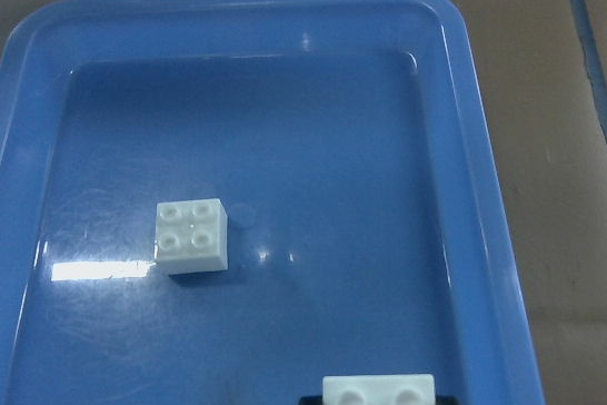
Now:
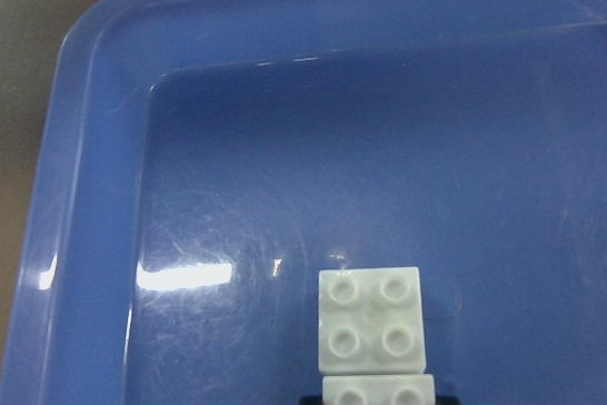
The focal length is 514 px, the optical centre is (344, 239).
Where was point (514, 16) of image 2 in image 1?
[325, 41]
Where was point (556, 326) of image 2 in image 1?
[314, 237]
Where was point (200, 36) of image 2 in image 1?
[107, 41]
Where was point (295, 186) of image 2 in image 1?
[163, 145]
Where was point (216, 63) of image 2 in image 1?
[119, 60]
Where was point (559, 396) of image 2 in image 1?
[307, 277]
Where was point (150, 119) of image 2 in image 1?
[69, 96]
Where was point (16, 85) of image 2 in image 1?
out of view
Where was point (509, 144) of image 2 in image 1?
[309, 125]
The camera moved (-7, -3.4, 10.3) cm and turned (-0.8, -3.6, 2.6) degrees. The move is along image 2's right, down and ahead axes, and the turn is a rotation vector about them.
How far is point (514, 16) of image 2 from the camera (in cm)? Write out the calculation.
Match in image 1: (325, 41)
Lens distortion: small
Corrected for the turn = (325, 41) rotated by (0.8, 3.6, -2.6) degrees = (348, 33)
Disparity in x = 348 - 514 = -166 px
Pixels from centre = 348 - 344 = 4 px
Depth = (focal length × move right - pixels from centre × move ahead) / disparity = (514 × (-7) - 4 × 10.3) / (-166) = (-3598 - 41.2) / (-166) = -3639.2 / (-166) = 21.9 cm
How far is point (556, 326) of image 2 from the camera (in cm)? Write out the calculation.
Match in image 1: (314, 237)
Lens distortion: small
Corrected for the turn = (314, 237) rotated by (0.8, 3.6, -2.6) degrees = (346, 230)
Disparity in x = 346 - 556 = -210 px
Pixels from centre = 346 - 344 = 2 px
Depth = (focal length × move right - pixels from centre × move ahead) / disparity = (514 × (-7) - 2 × 10.3) / (-210) = (-3598 - 20.6) / (-210) = -3618.6 / (-210) = 17.2 cm
